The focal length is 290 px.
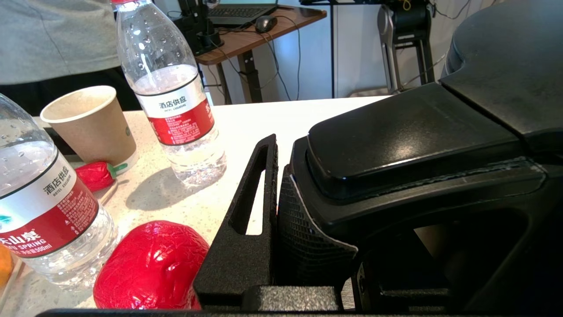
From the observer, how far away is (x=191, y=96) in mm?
271

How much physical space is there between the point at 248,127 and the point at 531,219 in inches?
14.47

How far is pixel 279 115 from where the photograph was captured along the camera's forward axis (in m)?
0.43

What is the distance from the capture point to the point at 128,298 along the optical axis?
6.79 inches

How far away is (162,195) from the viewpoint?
0.33 meters

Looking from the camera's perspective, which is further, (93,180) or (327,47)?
(327,47)

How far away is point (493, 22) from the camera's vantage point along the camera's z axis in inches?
4.07

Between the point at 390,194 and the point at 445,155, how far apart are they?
0.01 m

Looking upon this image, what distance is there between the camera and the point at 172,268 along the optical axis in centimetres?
18.5

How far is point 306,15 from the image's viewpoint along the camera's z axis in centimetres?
103.3

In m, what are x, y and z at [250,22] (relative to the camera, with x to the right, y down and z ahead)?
(-0.109, -0.488, 0.987)

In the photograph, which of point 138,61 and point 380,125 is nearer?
point 380,125

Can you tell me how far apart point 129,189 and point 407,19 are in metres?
1.16

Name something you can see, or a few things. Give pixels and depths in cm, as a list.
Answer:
- paper cup (89, 126): 31.2 cm

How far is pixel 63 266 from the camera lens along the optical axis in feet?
0.72

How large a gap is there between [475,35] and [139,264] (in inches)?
8.33

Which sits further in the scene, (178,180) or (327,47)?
(327,47)

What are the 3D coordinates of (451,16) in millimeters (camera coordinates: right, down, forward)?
(754, -649, 1254)
